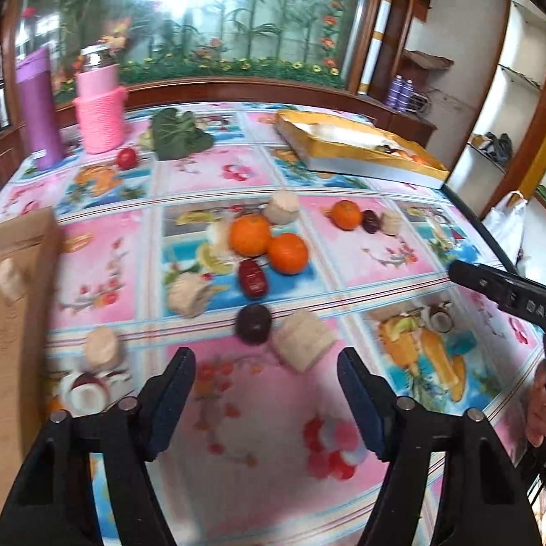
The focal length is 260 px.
quick one: does the red date at (252, 278) move right or left to get to the pink knit-covered jar at (100, 114)?
Answer: left
Going by the image alone, is the pale cut chunk at (302, 342) on the right or the left of the small red fruit at (126, 158)?
Answer: right
Compared to the small red fruit at (126, 158), is the dark plum at (253, 324) down or up on screen?
Answer: down
To place the dark plum at (253, 324) at the pink knit-covered jar at (100, 114), which direction across the image would it travel, left or right?
Answer: left
in terms of distance from the camera, is the pink knit-covered jar at (100, 114) farther or closer than the dark plum at (253, 324)?
Answer: farther
Can you confirm whether the pale cut chunk at (302, 342) is narrower than 7 cm?
Answer: Yes
